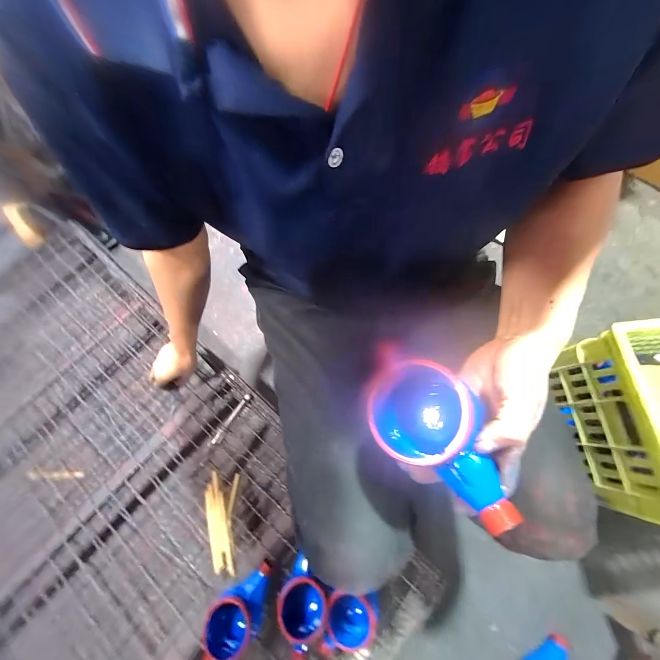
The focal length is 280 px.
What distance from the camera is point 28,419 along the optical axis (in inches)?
24.89

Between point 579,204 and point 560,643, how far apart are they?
830 millimetres

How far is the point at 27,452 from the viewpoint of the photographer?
62.8cm

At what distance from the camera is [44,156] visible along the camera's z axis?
612 millimetres

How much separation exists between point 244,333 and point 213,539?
18.75 inches

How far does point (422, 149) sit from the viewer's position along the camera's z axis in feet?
0.60

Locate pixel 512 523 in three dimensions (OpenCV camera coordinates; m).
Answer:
(0.124, 0.132, 0.193)

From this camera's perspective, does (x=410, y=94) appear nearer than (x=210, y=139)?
Yes

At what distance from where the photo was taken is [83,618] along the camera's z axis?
53.2cm

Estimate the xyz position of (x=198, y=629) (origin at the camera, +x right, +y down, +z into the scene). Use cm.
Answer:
(-23.2, 53.0, 50.0)

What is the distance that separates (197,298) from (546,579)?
37.18 inches

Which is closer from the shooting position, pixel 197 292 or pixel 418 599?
pixel 197 292

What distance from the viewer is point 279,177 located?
7.52 inches

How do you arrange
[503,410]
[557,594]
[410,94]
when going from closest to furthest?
[410,94] → [503,410] → [557,594]

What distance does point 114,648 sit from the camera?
532 mm

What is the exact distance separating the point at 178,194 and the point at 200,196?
21mm

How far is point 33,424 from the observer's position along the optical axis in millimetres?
642

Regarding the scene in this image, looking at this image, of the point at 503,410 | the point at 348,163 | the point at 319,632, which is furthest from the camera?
the point at 319,632

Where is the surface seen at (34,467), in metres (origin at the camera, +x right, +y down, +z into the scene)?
(-0.662, 0.308, 0.633)

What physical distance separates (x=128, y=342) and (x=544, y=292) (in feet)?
2.63

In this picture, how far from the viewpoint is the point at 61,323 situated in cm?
67.6

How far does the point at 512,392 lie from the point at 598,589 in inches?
33.45

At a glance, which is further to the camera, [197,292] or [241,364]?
[241,364]
